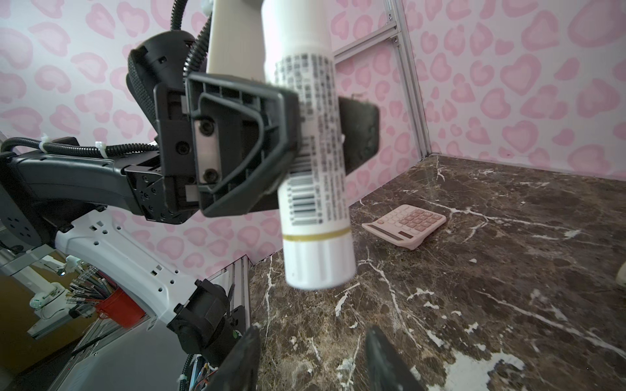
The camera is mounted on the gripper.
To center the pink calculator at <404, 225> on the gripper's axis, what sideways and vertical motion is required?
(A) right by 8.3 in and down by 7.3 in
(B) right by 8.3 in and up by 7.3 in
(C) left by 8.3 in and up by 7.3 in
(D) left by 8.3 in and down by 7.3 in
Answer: (A)
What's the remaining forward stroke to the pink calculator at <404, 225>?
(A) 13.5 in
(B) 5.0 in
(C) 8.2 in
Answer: (A)
